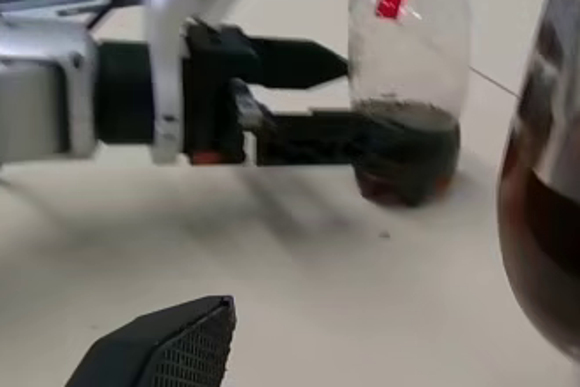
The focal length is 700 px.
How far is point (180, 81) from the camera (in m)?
0.320
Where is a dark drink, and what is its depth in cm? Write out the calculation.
Position in the image: (410, 162)
Edge pixels: (405, 205), (408, 103)
Size in pixels = √((408 − 405)² + (205 − 103)²) = 102 px
Actual size ≈ 5.7 cm
Depth = focal length × actual size / size in pixels = 700 × 5.7 / 102 = 39.1 cm
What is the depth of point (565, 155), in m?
0.143
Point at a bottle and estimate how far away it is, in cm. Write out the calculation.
Position in the image: (410, 13)
Edge pixels: (350, 47), (468, 47)
Size in pixels = 468 − 350 = 118 px
Actual size ≈ 6.2 cm
Depth = focal length × actual size / size in pixels = 700 × 6.2 / 118 = 36.8 cm
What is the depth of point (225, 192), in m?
0.395
